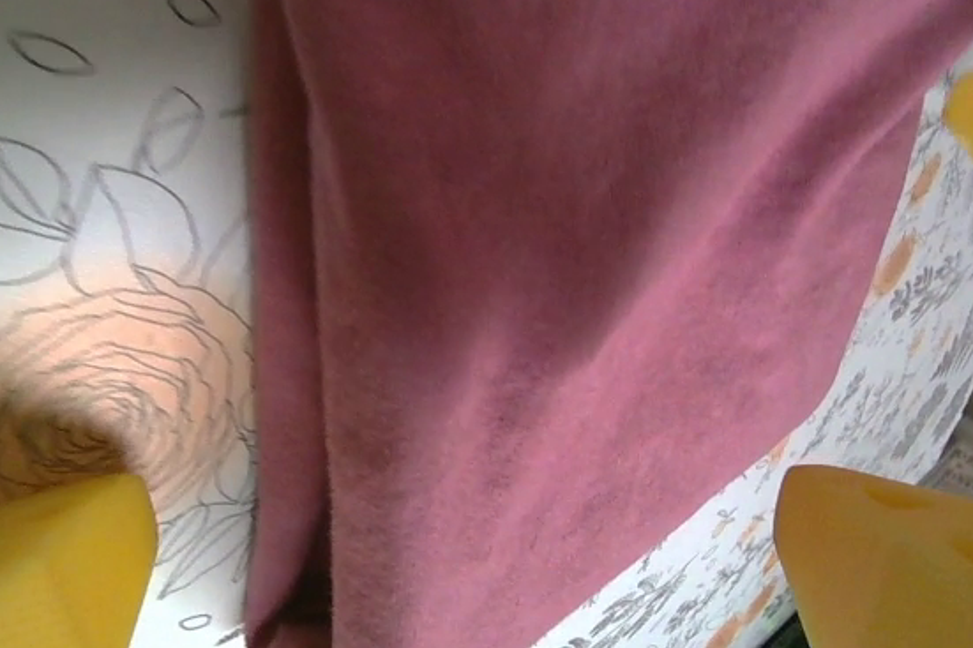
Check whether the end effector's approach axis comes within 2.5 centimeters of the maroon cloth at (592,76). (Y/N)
N
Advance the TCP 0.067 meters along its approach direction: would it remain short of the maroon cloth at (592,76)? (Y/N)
N
